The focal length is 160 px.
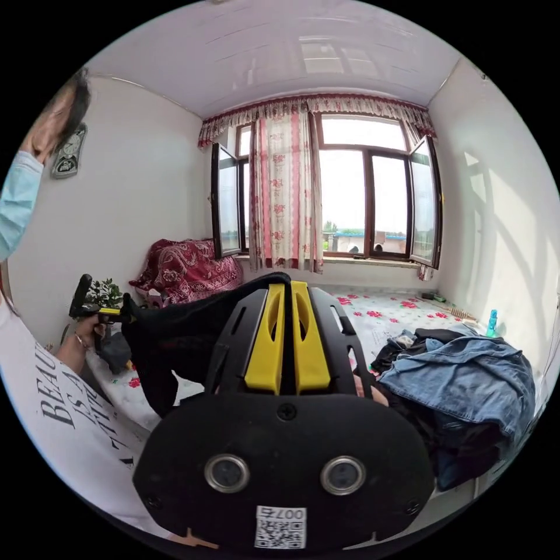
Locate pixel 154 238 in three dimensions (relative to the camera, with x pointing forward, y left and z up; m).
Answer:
(1.742, 1.602, 0.639)

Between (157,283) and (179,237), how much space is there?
2.940 ft

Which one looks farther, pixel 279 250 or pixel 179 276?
pixel 279 250

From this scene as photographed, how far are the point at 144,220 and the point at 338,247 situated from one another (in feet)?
9.326

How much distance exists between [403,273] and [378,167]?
5.674ft

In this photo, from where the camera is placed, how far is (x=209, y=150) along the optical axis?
87.68 inches

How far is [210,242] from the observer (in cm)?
230.3

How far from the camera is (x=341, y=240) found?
2490 millimetres

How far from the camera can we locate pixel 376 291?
2.243 m

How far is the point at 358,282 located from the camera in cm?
232.9

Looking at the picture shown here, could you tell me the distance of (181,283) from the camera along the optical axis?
1644 mm

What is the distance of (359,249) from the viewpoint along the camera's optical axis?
8.130ft

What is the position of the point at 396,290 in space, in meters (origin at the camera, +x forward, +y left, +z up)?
(2.164, -1.861, -0.054)

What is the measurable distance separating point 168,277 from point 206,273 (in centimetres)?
53.3

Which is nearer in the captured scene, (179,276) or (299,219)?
(179,276)

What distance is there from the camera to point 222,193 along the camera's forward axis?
2232 millimetres

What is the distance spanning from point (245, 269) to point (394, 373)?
247.7 centimetres

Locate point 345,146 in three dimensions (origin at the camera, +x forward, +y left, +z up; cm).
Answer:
(191.1, -108.8, 224.3)

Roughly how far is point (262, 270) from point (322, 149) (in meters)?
2.224

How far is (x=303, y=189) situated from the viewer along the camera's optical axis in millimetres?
2116
